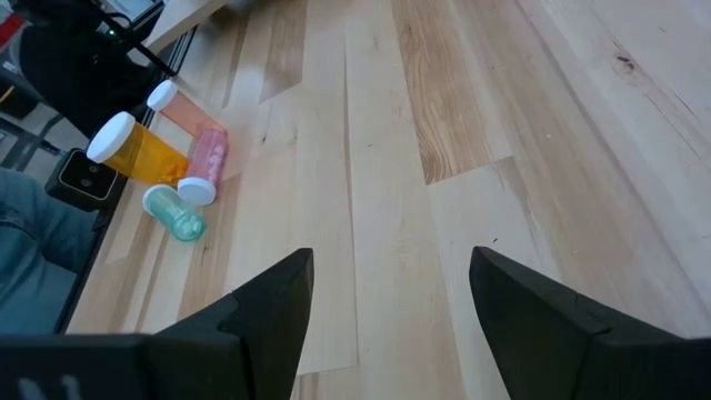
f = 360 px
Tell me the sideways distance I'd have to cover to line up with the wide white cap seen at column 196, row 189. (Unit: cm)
13.1 cm left

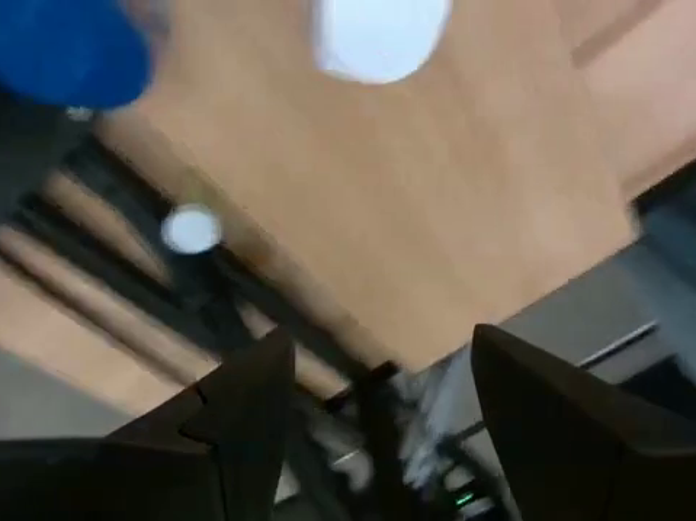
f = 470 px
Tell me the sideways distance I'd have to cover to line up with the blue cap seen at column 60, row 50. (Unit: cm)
9.4 cm left

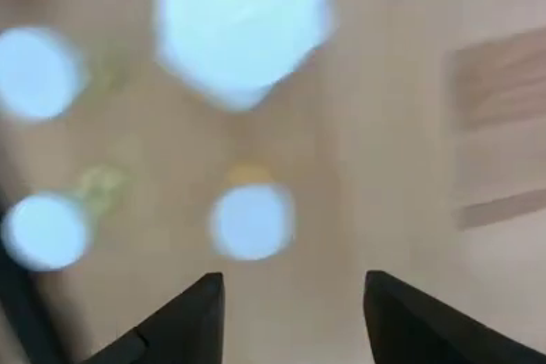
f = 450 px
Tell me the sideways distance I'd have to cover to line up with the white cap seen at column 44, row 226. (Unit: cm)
8.0 cm left

